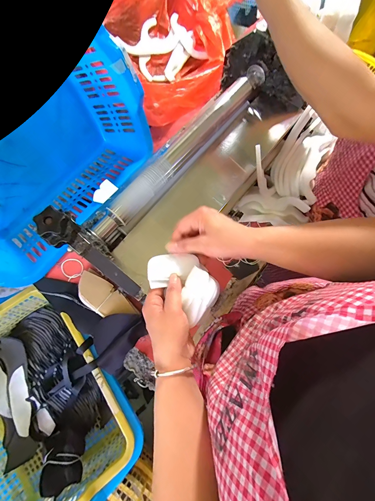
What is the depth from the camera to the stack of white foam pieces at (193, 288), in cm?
34.5
